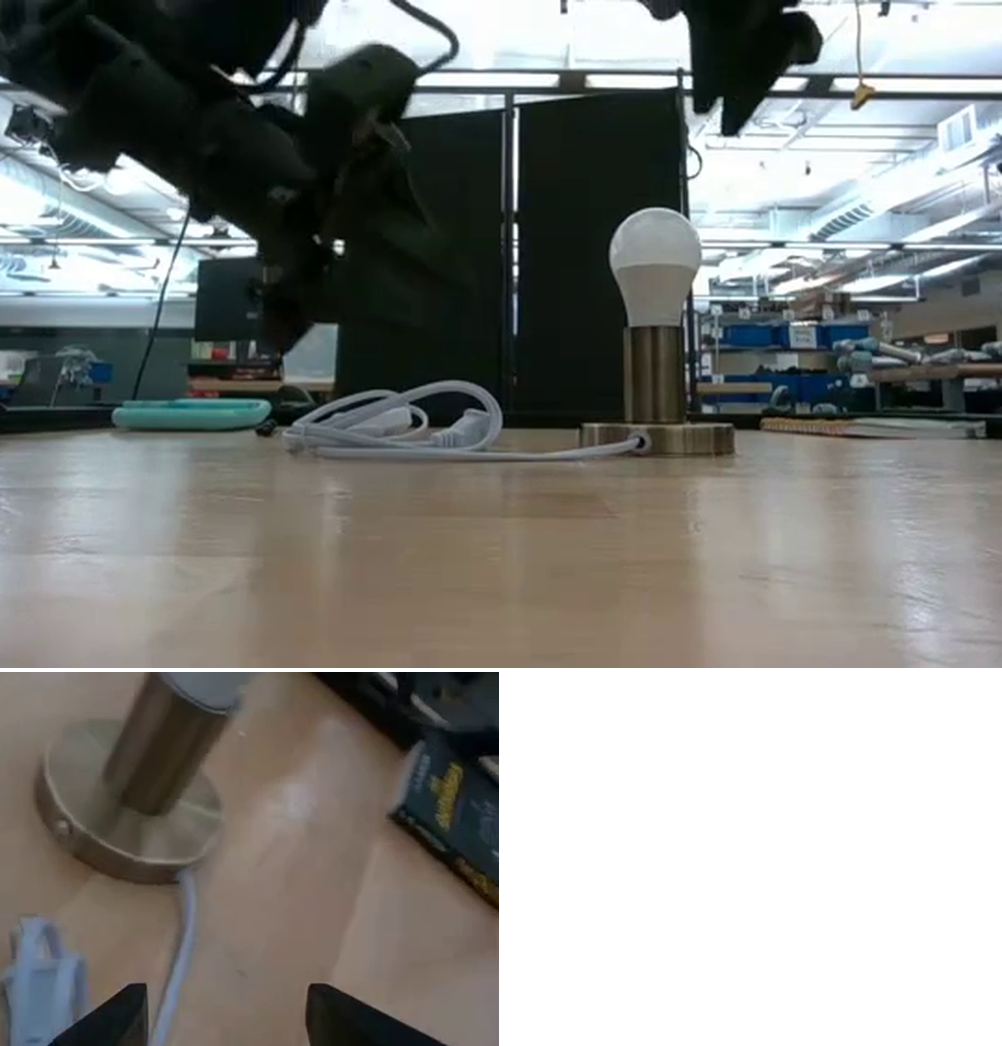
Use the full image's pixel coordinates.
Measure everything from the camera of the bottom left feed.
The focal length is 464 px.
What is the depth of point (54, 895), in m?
0.196
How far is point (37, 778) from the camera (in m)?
0.219
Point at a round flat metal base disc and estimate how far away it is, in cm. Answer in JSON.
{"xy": [130, 799], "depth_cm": 21.4}
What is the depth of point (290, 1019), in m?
0.221
